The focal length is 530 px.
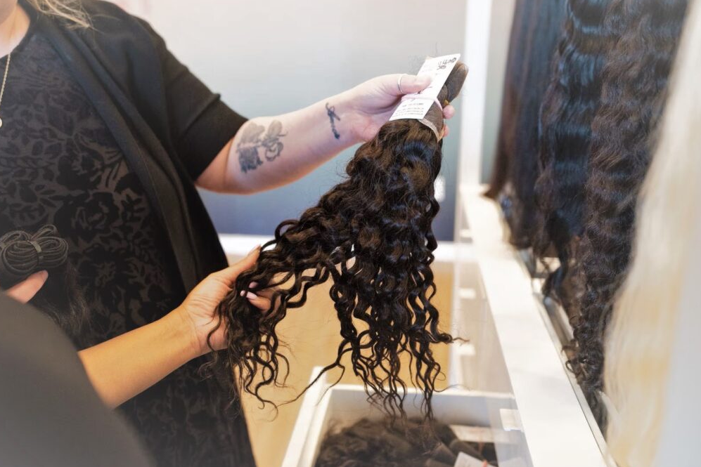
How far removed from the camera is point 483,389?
0.80m

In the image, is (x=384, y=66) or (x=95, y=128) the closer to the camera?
(x=95, y=128)

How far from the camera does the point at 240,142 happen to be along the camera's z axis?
66cm

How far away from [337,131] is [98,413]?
0.38 meters

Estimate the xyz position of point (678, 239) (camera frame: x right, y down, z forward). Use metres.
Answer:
(0.28, 0.00, 0.45)

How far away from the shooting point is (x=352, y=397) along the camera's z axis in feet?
2.37

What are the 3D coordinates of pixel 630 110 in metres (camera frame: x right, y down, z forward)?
(0.29, -0.13, 0.55)

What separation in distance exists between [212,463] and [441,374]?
31cm

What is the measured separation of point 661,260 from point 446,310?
0.23 m

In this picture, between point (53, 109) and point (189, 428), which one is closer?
point (53, 109)

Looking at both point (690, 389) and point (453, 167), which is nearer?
point (690, 389)

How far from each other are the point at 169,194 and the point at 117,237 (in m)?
0.07

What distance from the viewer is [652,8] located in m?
0.51

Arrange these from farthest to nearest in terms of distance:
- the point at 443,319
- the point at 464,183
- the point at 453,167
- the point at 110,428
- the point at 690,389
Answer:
the point at 464,183 > the point at 453,167 > the point at 443,319 > the point at 110,428 > the point at 690,389

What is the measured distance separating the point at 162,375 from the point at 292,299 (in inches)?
6.5

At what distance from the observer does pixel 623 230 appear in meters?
0.57

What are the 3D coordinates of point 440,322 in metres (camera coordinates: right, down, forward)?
(0.10, 0.10, 0.59)

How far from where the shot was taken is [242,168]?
0.66 meters

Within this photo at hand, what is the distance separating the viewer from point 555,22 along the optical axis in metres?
0.82

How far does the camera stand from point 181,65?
65cm

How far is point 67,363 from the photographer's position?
1.50 ft

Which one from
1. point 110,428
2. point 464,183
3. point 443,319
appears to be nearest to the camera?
point 110,428

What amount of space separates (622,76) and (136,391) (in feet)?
1.98
